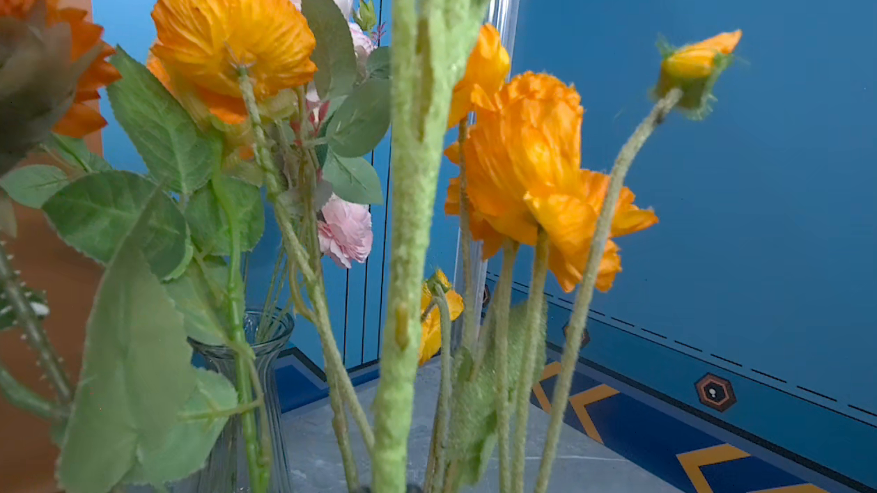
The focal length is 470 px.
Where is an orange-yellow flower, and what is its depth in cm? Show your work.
Location: (230, 25)
Opposite edges: (167, 75), (289, 1)
Apparent span = √((289 - 167)² + (75 - 1)²) = 143 px
Actual span ≈ 5.6 cm
Distance from the camera = focal length × actual span / apparent span = 470 × 5.6 / 143 = 18.4 cm
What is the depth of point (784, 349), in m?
0.556
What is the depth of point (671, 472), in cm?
66.8
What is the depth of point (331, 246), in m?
0.435
